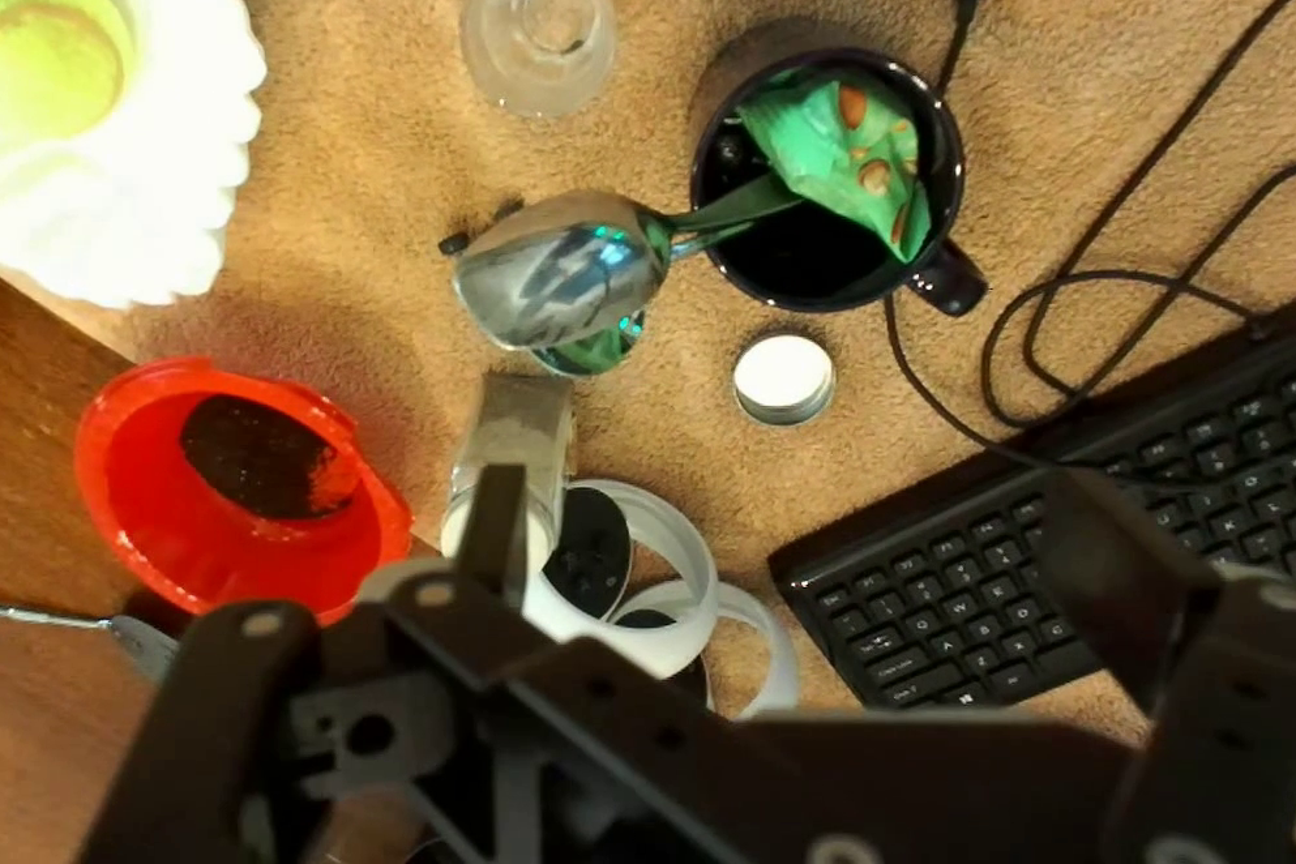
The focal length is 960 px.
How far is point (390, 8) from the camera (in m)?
0.361
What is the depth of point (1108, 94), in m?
0.352
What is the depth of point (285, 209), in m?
0.399
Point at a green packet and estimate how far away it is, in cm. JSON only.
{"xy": [833, 131], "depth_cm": 27.7}
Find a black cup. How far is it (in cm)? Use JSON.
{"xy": [804, 261], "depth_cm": 32.0}
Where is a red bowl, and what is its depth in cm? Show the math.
Position in the image: (212, 555)
Opposite edges: (77, 476), (405, 502)
Span in the image = sqrt((405 - 77)^2 + (502 - 476)^2) = 329 px
True span: about 14.6 cm
Depth = focal length * true span / span in the image = 960 * 14.6 / 329 = 42.6 cm
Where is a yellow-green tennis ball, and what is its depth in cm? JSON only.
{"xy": [26, 33], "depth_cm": 32.0}
